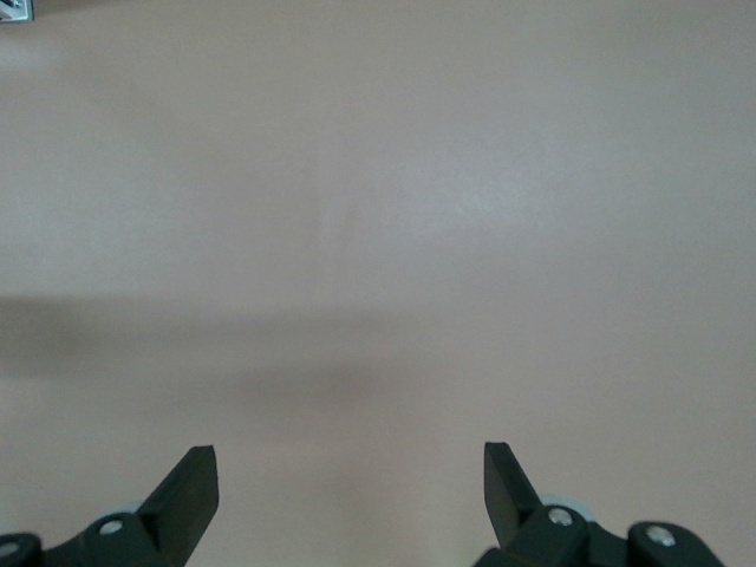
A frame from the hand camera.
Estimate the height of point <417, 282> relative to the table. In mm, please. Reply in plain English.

It's 0 millimetres up.

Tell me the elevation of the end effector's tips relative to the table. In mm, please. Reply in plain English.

The tips are 506 millimetres up.

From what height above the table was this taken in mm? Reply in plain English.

It's 662 millimetres up.

